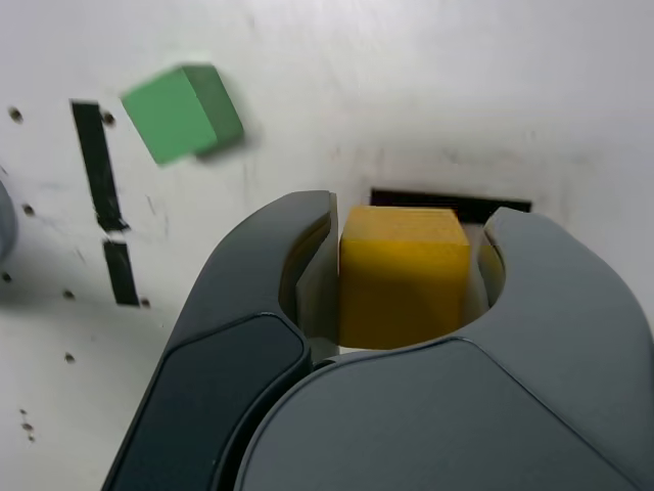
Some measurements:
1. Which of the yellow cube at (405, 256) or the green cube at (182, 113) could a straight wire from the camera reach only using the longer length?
the green cube
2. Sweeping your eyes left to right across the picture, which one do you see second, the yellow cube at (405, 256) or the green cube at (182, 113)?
the yellow cube
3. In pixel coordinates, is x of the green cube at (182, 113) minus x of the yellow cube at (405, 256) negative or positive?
negative
